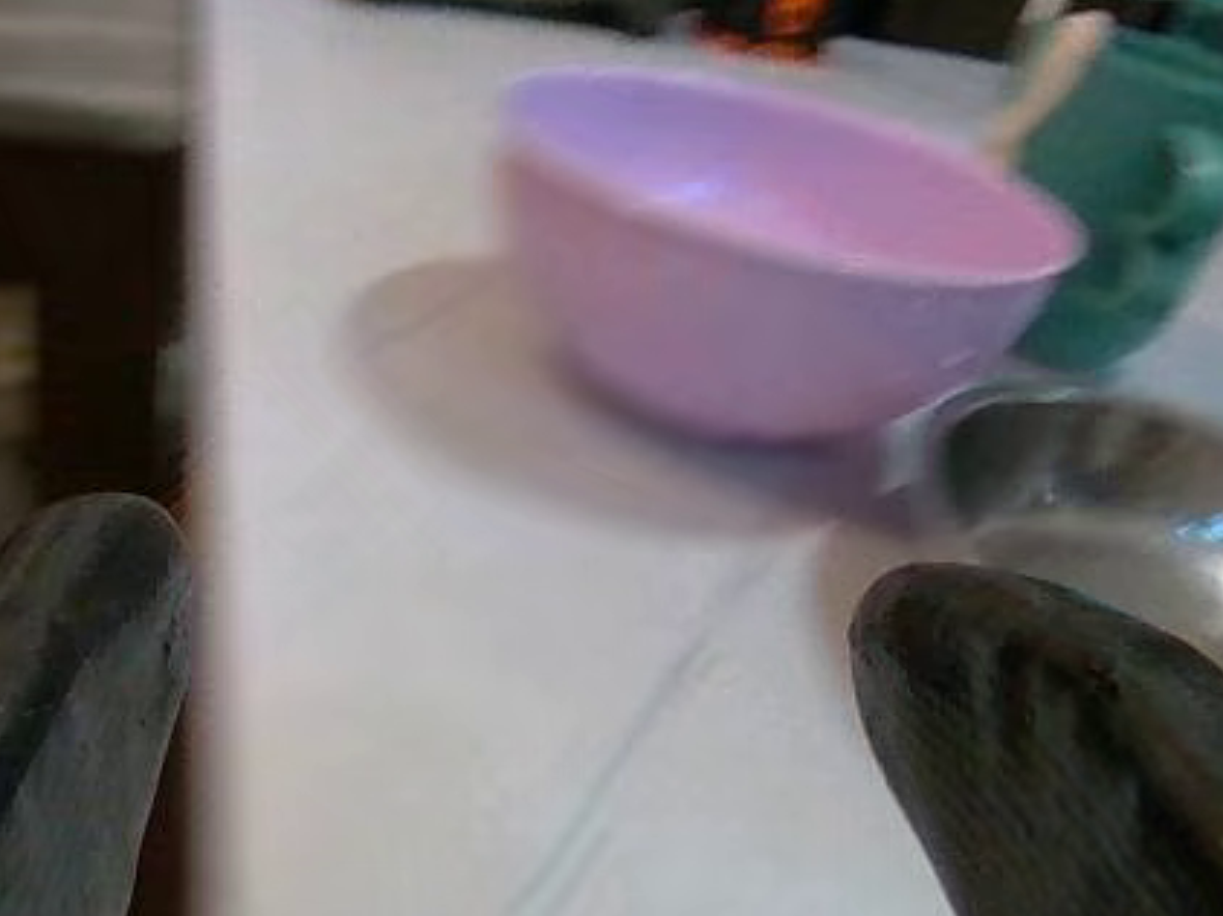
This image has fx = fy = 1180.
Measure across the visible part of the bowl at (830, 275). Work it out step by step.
Actual size ≈ 11.9 cm
Opposite edges: (507, 227), (1040, 307)
Size in pixels = √((1040 − 507)² + (307 − 227)²) = 539 px
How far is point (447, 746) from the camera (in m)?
0.199
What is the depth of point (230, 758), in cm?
19.2
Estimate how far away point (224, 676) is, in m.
0.208
